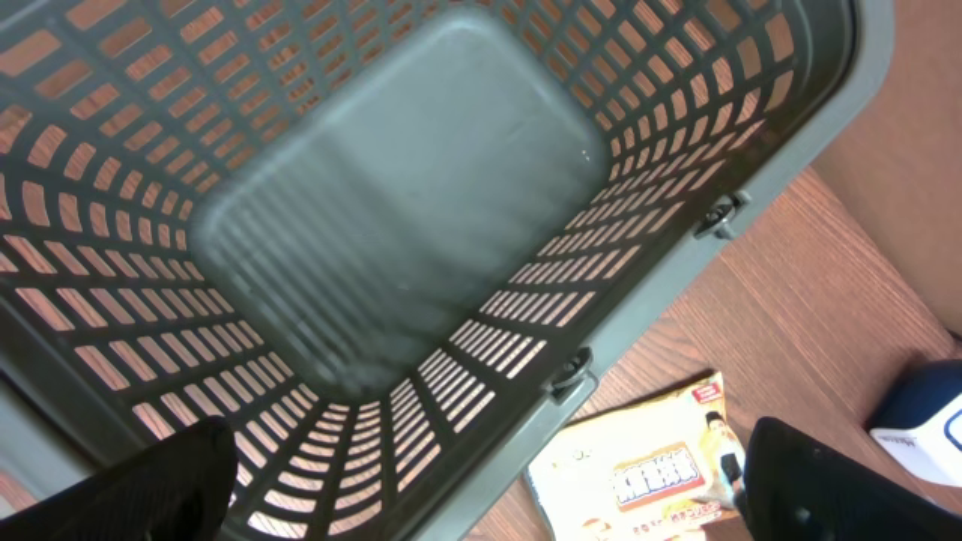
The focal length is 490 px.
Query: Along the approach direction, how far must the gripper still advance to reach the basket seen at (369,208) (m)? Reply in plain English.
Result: Looking down the gripper's axis, the fingertips are behind the basket by 0.357 metres.
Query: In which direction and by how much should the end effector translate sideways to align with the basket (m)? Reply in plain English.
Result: The TCP must translate sideways to align with the basket, by 0.104 metres to the left.
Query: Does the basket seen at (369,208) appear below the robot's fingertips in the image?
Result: No.
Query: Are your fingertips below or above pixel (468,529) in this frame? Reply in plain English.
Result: In the frame, the fingertips are above pixel (468,529).
